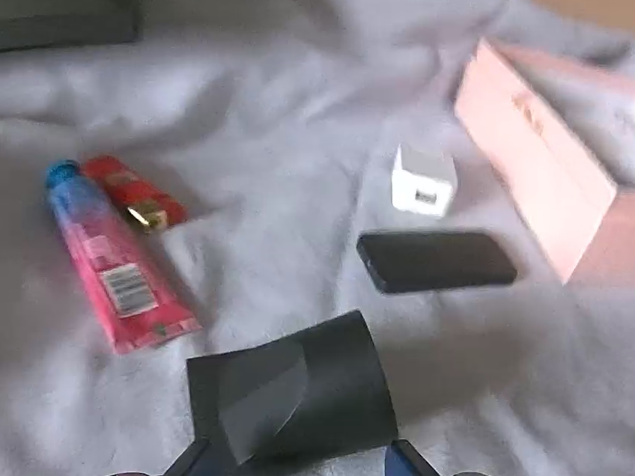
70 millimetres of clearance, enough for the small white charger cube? Yes.
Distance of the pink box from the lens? Approx. 264 millimetres.
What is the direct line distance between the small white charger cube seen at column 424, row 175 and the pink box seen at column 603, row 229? Approx. 104 millimetres.
